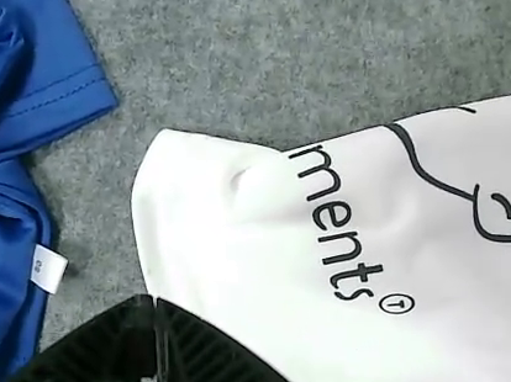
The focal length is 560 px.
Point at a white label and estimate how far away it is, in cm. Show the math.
Pixel: (47, 271)
Edges: (40, 286), (52, 252)
Apparent size = √((52 - 40)² + (286 - 252)²) = 36 px
Real size ≈ 1.3 cm
Depth = focal length · real size / apparent size = 560 · 1.3 / 36 = 20.2 cm
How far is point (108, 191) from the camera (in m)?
0.211
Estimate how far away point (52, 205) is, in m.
0.212
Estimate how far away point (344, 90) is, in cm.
20.4
